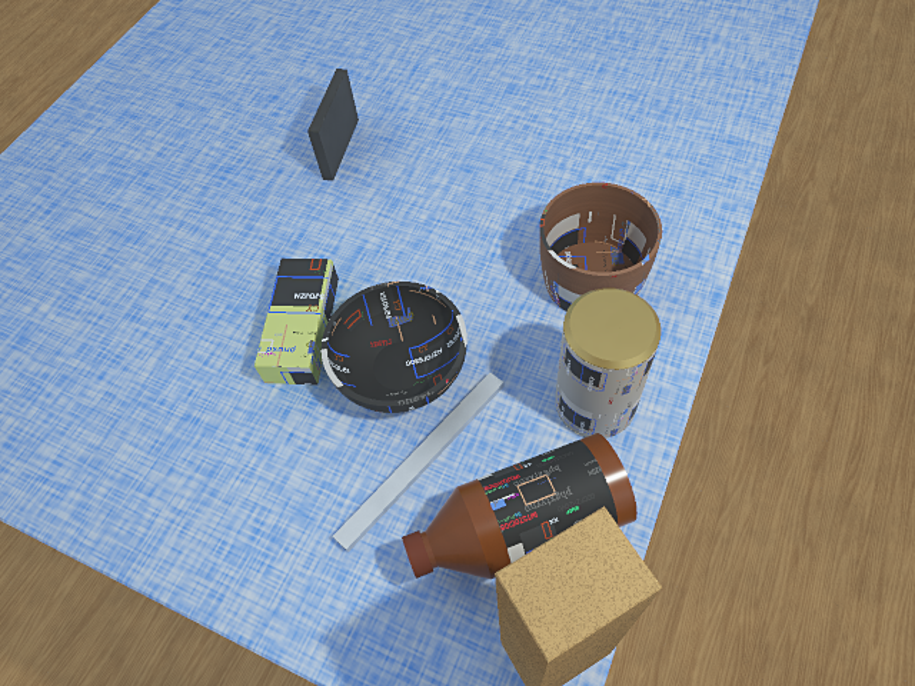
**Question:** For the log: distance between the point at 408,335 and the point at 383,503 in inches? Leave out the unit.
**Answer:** 6.1

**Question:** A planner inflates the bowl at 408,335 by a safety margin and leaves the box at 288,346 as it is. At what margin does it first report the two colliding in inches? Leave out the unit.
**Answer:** 0.4

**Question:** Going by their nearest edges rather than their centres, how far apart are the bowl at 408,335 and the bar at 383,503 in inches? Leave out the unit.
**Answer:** 0.7

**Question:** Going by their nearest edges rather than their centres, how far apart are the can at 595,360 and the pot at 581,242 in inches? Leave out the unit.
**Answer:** 1.7

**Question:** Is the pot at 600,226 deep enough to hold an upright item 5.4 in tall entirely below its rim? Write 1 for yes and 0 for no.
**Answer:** 0

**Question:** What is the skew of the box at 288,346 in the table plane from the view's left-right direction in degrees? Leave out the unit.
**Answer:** 86

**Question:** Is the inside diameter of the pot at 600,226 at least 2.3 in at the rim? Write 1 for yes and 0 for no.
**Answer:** 1

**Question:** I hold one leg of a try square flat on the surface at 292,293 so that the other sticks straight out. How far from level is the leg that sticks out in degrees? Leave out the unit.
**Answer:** 90

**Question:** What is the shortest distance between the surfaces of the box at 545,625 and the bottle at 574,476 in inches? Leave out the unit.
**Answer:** 1.0

